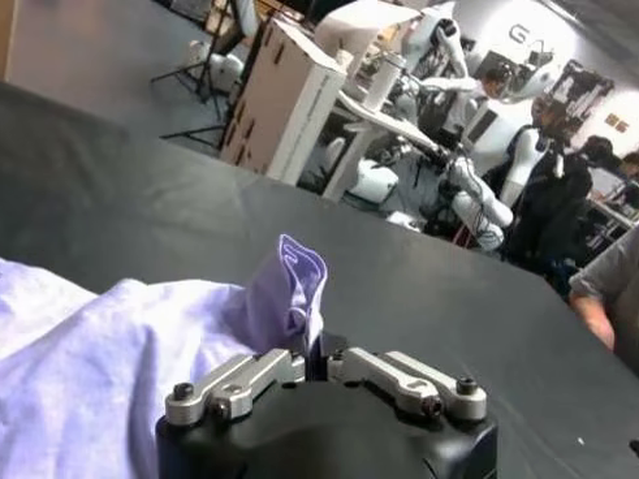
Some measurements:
From the camera, how far is the point at (x=64, y=253)? Measure in meters.
0.324 m
From the camera, how far is the point at (x=296, y=268)? Measure in meters.
0.260 m
From the camera, how far is the point at (x=414, y=457)? Measure in meters.
0.133 m
